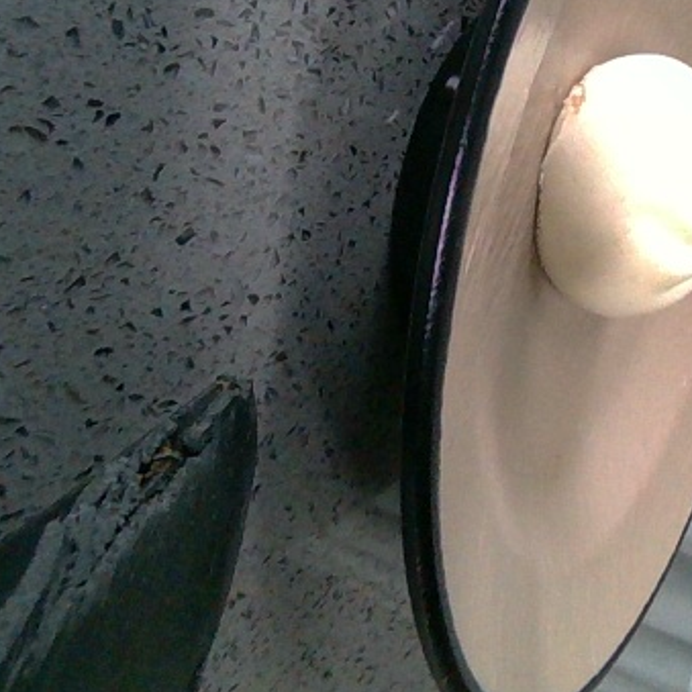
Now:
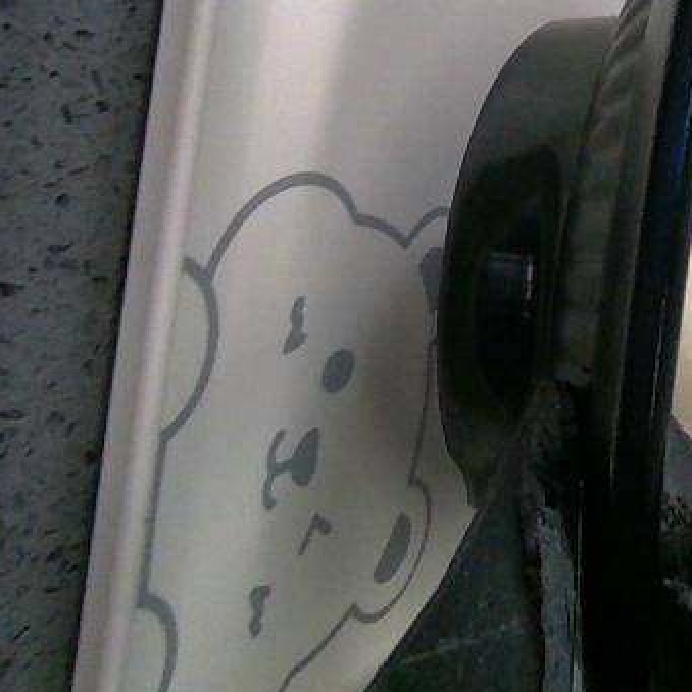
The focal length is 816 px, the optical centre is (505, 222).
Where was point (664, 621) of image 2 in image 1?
on the gripper
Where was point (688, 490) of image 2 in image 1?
on the gripper
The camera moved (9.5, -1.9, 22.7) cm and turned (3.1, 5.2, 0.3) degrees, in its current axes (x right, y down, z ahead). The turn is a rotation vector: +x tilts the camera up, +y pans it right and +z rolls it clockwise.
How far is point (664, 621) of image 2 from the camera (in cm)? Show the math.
Same point in image 1: it moves with the camera, so can't triangulate
Depth ≈ 6.9 cm
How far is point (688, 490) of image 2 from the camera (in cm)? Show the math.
Same point in image 1: it moves with the camera, so can't triangulate
Depth ≈ 7.5 cm
